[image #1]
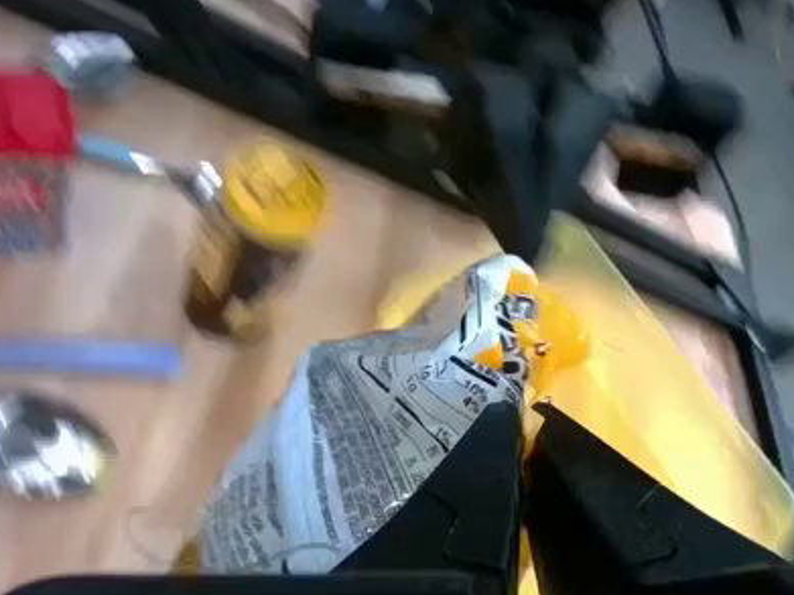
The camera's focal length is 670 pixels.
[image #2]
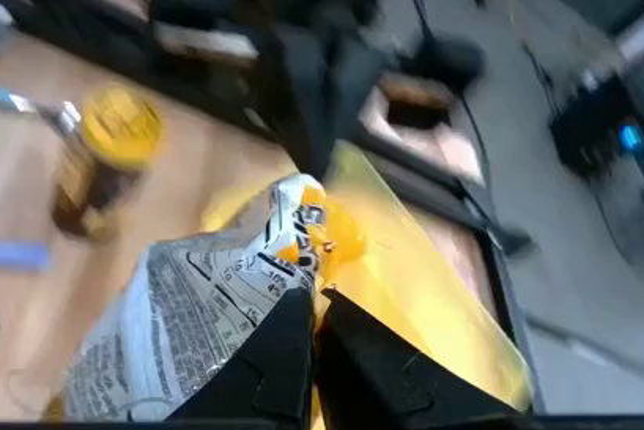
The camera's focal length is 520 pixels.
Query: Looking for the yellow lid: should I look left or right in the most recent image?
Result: left
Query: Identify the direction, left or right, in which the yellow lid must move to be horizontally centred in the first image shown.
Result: right
